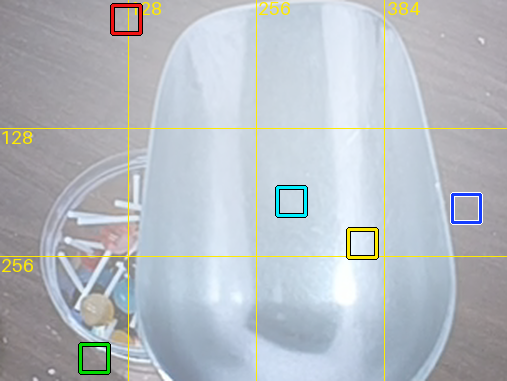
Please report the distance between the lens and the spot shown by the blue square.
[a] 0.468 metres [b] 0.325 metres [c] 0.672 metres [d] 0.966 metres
[b] 0.325 metres
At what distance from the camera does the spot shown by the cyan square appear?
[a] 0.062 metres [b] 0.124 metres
[b] 0.124 metres
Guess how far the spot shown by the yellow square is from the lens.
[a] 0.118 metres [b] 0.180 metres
[a] 0.118 metres
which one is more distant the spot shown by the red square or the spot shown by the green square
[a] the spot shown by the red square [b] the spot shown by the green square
[a] the spot shown by the red square
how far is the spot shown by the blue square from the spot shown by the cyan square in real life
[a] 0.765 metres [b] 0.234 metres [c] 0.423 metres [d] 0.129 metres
[b] 0.234 metres
